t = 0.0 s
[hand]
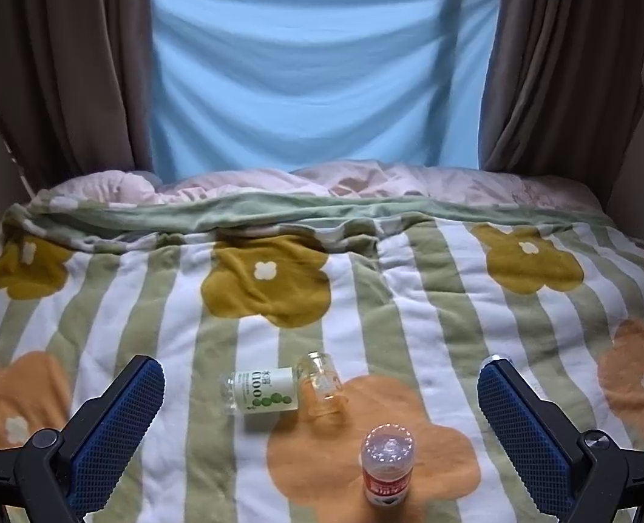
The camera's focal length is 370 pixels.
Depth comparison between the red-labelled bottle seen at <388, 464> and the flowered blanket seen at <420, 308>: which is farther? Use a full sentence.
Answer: Given the red-labelled bottle seen at <388, 464> and the flowered blanket seen at <420, 308>, the farther one from the lens is the flowered blanket.
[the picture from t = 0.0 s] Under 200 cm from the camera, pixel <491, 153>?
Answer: yes
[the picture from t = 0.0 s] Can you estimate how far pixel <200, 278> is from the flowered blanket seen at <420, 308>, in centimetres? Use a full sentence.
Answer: In the real scene, the flowered blanket seen at <420, 308> and pixel <200, 278> are separated by 41.1 cm, point to point.
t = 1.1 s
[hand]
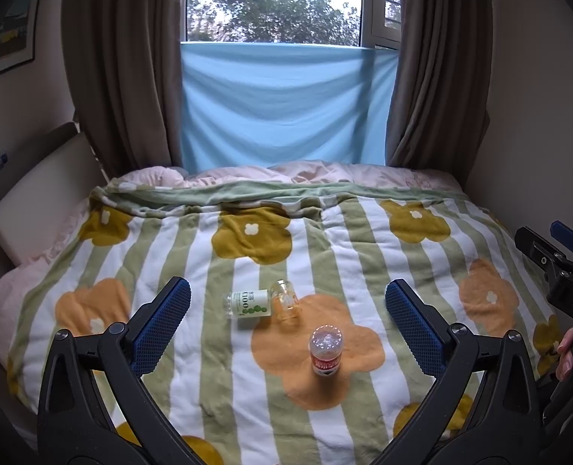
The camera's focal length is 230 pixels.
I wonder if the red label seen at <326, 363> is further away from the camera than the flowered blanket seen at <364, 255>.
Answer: no
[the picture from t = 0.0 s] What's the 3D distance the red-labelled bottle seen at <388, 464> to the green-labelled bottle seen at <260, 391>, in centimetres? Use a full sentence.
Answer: The distance of the red-labelled bottle seen at <388, 464> from the green-labelled bottle seen at <260, 391> is about 20.3 cm.
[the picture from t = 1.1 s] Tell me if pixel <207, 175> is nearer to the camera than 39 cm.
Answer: no
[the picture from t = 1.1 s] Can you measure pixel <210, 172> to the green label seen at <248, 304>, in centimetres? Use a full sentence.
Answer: The direct distance between pixel <210, 172> and the green label seen at <248, 304> works out to 61.6 cm.
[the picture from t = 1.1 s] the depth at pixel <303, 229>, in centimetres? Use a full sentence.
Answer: The depth of pixel <303, 229> is 70.2 cm.
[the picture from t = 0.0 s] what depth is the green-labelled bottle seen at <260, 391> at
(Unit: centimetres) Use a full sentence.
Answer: The camera is separated from the green-labelled bottle seen at <260, 391> by 47.6 cm.
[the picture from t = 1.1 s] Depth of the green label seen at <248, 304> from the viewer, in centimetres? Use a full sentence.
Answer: The distance from the camera to the green label seen at <248, 304> comes out to 48.4 cm.
